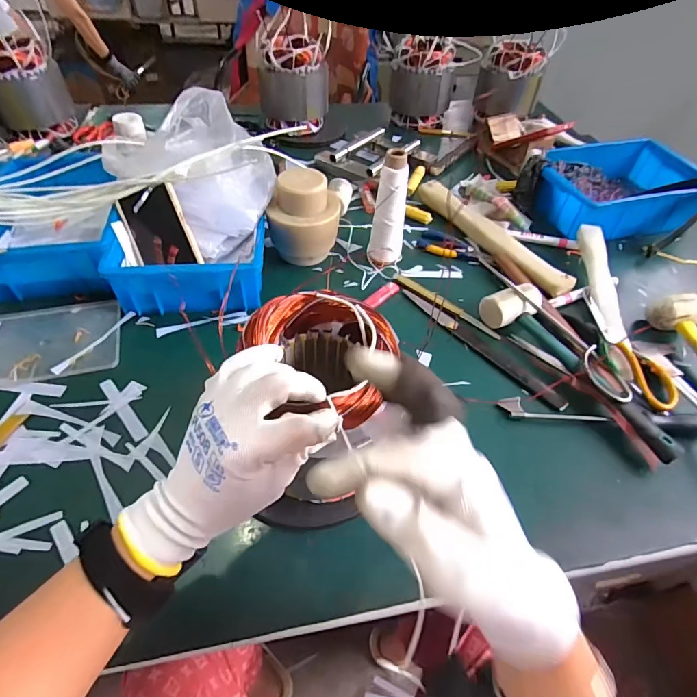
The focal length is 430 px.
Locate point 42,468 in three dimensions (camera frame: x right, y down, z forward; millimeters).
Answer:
(-316, 124, 443)

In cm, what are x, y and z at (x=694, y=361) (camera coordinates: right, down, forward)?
(47.1, 1.8, 58.3)

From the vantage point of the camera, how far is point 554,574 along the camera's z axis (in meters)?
0.227

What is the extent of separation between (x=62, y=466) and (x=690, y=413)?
71.4 cm

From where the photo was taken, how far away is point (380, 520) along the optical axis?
20.0 centimetres

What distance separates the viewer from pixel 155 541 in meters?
0.267

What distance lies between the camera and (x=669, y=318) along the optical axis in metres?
0.598

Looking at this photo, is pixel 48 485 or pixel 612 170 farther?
pixel 612 170

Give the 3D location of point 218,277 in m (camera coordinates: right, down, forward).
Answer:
(-0.174, -0.095, 0.574)

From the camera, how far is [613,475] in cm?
48.4

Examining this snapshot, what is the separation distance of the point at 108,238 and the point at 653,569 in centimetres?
126.0

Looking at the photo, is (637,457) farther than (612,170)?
No

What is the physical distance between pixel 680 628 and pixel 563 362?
2.681 ft

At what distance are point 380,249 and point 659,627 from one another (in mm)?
1047

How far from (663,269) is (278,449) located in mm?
799

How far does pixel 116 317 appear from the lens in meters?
0.588

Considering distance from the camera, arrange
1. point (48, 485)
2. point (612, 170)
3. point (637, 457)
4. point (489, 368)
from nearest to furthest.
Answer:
point (48, 485) < point (637, 457) < point (489, 368) < point (612, 170)

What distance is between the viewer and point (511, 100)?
104.3cm

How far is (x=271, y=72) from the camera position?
0.921 metres

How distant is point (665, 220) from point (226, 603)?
0.928 meters

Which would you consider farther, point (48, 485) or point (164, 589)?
point (48, 485)

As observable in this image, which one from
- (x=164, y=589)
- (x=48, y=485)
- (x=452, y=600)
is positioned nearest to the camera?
(x=452, y=600)

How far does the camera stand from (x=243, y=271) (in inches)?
22.17
